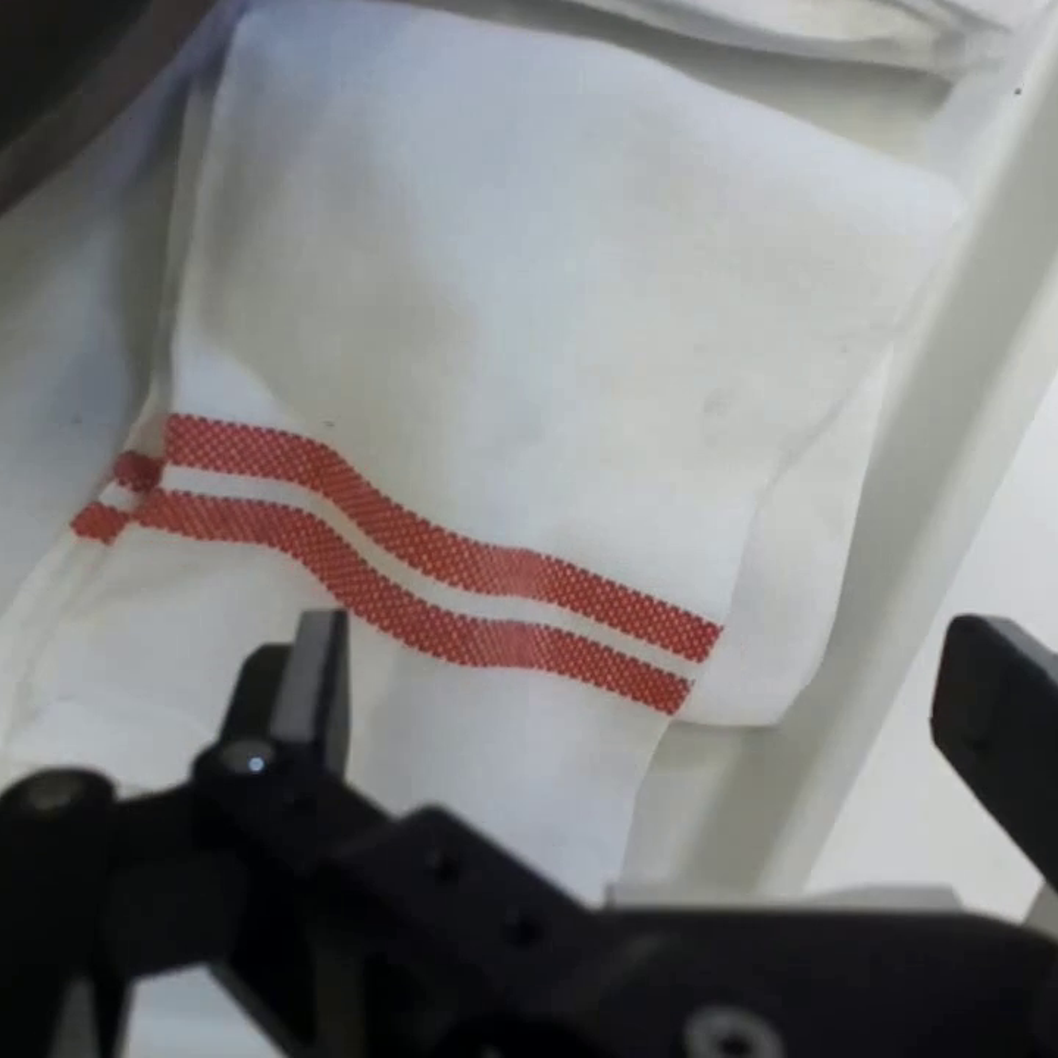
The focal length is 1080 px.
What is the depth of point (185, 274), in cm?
20.2
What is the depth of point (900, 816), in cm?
28.8
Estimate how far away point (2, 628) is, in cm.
22.0
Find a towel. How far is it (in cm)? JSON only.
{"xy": [542, 274], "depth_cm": 20.3}
